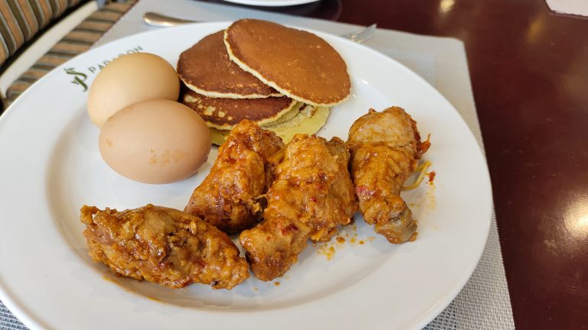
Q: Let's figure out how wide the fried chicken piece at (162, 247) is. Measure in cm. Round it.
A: 3
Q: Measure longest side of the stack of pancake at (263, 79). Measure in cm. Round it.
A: 11
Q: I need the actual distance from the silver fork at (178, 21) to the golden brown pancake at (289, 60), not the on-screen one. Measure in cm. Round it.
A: 12
